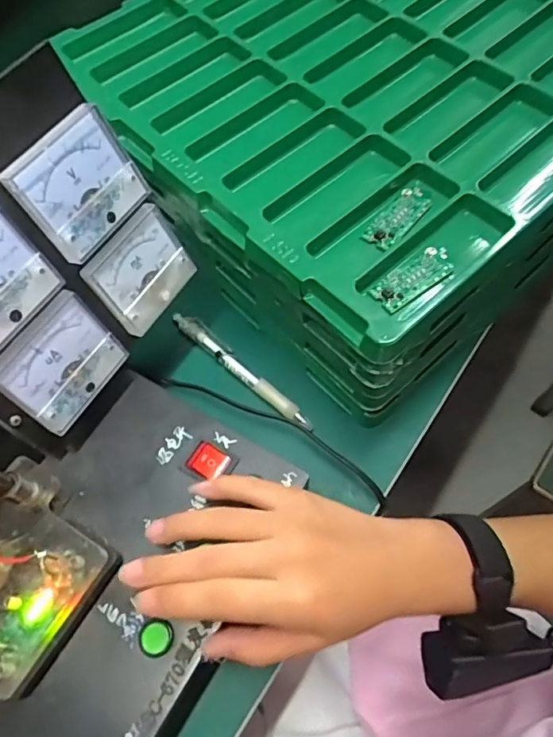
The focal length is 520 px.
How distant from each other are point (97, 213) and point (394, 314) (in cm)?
18.1

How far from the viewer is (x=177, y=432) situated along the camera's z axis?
334 mm

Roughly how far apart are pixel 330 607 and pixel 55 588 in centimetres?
14.6

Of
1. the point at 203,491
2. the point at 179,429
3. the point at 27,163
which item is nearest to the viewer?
the point at 27,163

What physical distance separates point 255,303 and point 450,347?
151mm

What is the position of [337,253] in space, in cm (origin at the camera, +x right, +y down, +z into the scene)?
(3.9, -7.4, 33.7)

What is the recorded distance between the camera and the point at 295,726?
452 mm

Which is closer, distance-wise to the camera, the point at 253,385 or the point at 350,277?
the point at 350,277

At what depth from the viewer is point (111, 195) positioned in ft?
0.964

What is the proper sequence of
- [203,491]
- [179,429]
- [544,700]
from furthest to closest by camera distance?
[544,700] → [179,429] → [203,491]

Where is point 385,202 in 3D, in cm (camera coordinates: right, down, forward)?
(7.5, -11.4, 35.9)

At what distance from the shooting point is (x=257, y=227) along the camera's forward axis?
33.8cm

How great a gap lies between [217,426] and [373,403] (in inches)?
4.22

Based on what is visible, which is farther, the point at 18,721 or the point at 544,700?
the point at 544,700

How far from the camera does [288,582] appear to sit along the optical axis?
25.0 centimetres

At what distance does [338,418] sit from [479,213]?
0.571 ft

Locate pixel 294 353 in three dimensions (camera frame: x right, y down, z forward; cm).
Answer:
(1.4, -1.2, 39.9)

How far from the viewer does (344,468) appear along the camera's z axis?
0.368 meters

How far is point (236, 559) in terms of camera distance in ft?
0.836

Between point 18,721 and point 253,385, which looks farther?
point 253,385

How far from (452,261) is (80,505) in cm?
27.5

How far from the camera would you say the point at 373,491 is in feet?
1.179

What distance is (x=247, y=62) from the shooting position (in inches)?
16.64
